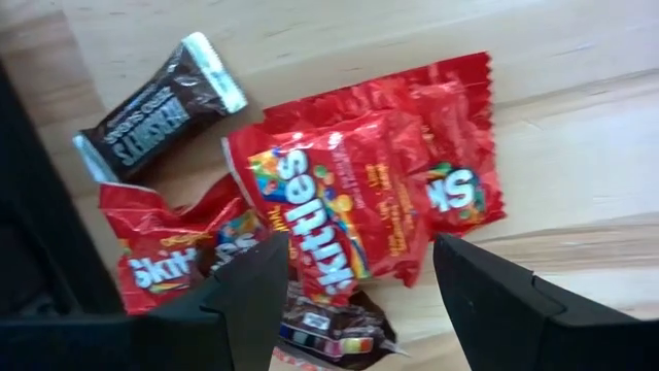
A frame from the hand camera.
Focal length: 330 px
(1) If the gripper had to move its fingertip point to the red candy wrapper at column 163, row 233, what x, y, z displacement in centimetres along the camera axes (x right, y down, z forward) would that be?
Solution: (-7.8, -0.1, 2.3)
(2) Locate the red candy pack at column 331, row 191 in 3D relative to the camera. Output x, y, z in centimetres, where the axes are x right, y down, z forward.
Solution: (0.0, 0.1, 11.4)
